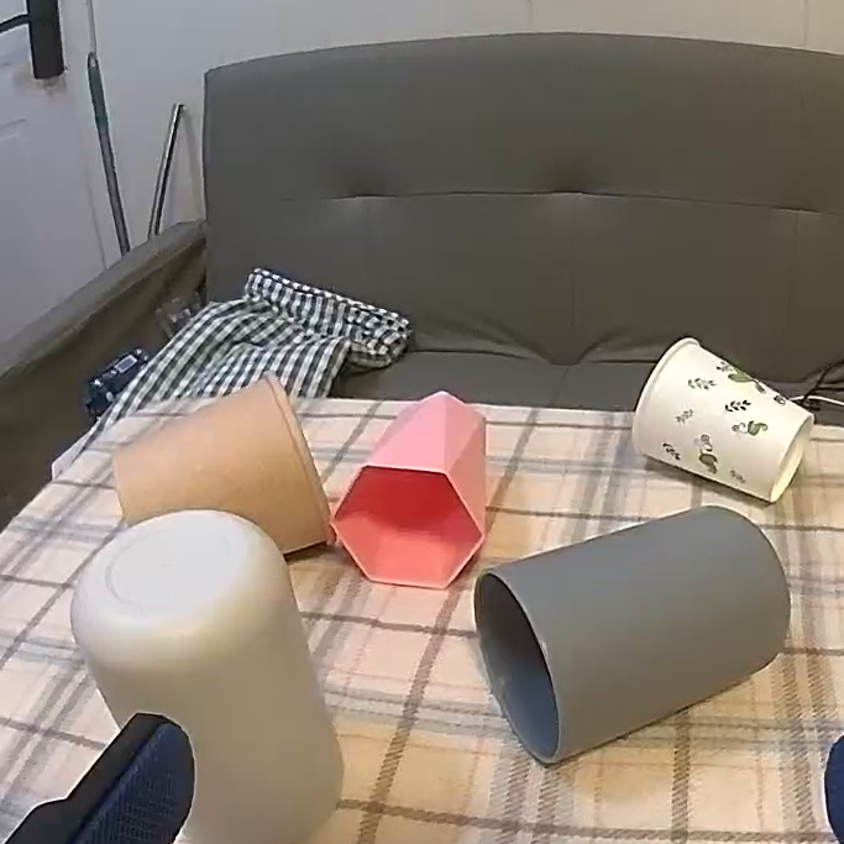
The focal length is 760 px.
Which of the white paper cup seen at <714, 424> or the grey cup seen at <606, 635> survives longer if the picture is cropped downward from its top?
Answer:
the grey cup
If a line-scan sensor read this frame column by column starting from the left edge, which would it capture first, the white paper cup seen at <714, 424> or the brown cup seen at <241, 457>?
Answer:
the brown cup
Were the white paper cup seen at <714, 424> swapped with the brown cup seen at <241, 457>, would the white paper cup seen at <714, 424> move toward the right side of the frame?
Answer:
no
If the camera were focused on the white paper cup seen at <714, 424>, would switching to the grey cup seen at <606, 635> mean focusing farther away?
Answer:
no
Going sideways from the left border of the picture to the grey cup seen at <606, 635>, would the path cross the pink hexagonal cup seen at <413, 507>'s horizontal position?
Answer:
yes
